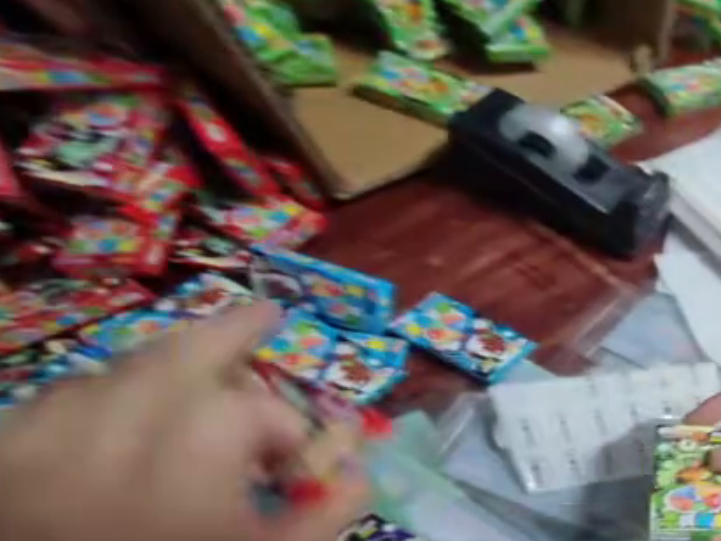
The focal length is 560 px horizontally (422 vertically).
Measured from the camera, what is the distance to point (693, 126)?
1.599 ft

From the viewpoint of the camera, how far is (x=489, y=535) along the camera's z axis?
0.31m

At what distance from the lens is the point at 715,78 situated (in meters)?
0.48

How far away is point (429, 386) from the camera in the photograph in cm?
39.3

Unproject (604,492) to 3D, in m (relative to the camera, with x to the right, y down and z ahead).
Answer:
(0.121, 0.168, 0.309)

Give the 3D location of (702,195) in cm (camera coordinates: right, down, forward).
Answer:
(25.1, -10.0, 44.8)

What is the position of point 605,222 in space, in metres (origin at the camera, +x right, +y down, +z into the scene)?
(0.150, -0.056, 0.402)

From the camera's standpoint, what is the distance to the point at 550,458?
319 millimetres

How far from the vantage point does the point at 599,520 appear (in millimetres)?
297

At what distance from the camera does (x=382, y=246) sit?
19.29 inches

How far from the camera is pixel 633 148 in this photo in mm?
486

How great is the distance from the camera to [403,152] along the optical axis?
50.1 cm
